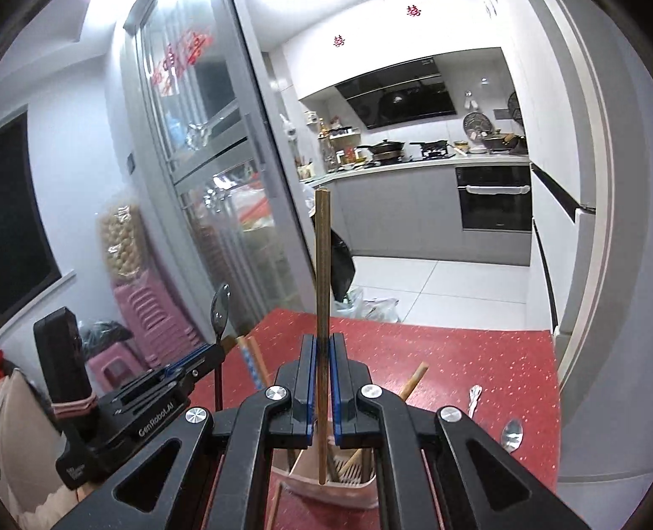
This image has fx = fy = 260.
The single wooden chopstick near x=322, y=259 lies at roughly 109 mm from the camera.
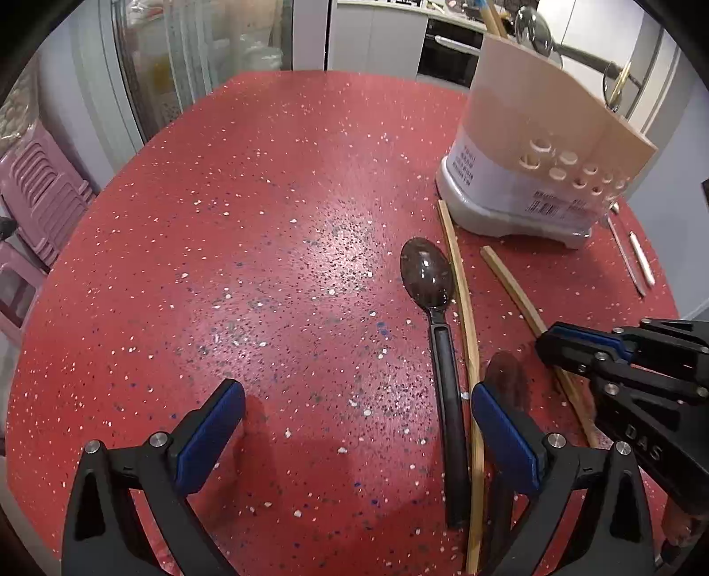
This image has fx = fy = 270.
The spoon near x=430, y=284 lies at roughly 143 mm from the camera.
